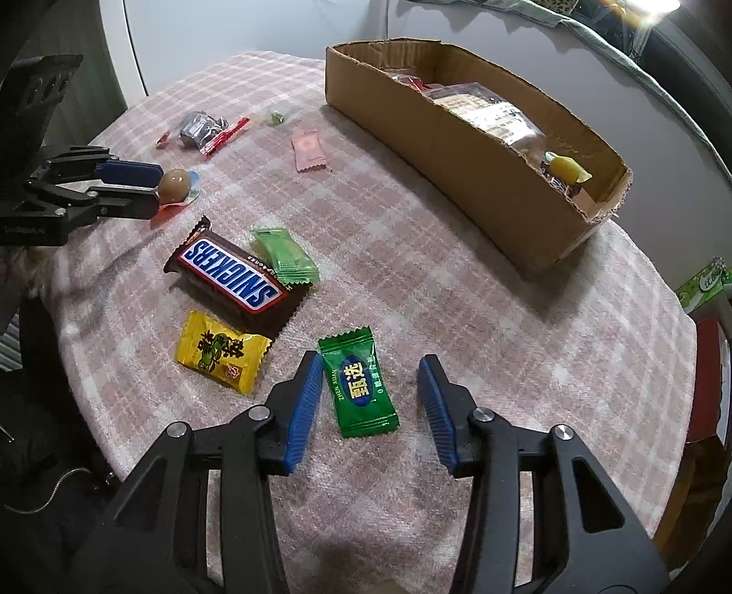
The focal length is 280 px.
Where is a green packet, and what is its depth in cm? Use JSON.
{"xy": [364, 409], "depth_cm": 11.2}
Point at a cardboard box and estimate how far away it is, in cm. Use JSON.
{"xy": [527, 217], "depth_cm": 13.2}
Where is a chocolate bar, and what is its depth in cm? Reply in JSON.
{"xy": [240, 281], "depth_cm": 11.9}
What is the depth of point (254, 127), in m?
0.212
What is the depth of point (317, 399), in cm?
10.9
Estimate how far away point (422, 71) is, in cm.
26.0
